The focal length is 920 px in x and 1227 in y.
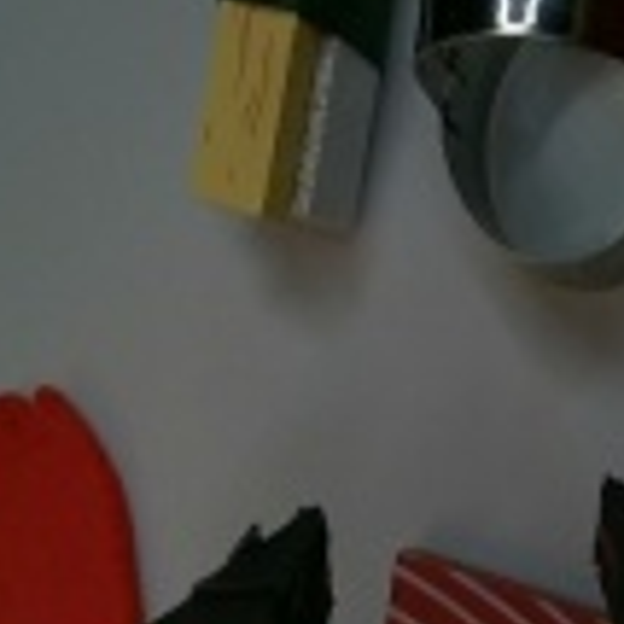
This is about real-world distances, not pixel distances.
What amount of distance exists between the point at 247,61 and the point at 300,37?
0.047 ft

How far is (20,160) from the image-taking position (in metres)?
0.316

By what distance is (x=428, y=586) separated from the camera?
0.717 ft

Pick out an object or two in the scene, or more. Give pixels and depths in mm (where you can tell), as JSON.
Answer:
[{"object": "white cutting board", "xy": [20, 183], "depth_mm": 315}, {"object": "flat red-orange blob", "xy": [32, 562], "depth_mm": 284}, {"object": "green band", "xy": [294, 8]}, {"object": "metal ring", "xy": [562, 96]}]

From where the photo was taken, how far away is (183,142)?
28.3 cm

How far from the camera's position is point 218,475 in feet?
0.871

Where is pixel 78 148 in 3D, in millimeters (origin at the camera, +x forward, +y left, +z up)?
(303, 73, 38)

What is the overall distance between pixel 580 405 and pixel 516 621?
0.042 metres

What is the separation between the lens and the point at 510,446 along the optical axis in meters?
0.223

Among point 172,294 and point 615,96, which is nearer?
point 615,96

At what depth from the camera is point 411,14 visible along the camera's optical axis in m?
0.251

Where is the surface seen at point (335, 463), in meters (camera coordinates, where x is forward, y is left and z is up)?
(0.247, -0.006, -0.031)

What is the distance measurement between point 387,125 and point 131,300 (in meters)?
0.090

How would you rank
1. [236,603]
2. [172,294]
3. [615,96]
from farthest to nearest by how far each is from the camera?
[172,294] → [615,96] → [236,603]

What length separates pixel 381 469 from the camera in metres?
0.240

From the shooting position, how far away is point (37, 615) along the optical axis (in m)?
0.282

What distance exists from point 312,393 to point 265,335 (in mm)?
20

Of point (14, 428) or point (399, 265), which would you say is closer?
point (399, 265)
